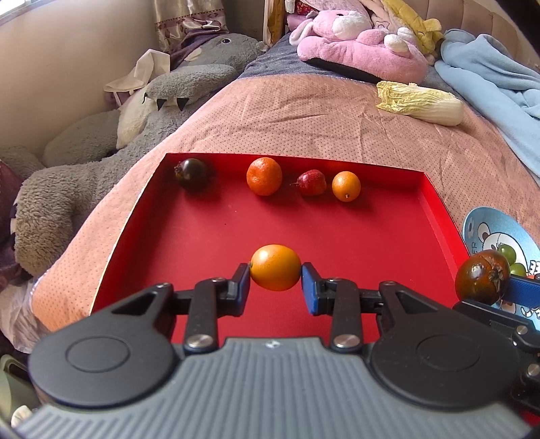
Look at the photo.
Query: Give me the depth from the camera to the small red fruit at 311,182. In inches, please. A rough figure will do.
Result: 11 inches
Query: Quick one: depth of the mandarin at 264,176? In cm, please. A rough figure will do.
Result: 26 centimetres
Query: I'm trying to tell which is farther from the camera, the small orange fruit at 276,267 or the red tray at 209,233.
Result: the red tray
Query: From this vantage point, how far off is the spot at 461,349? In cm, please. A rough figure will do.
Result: 5 centimetres
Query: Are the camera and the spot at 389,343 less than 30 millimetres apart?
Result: no
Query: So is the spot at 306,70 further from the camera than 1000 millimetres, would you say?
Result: no
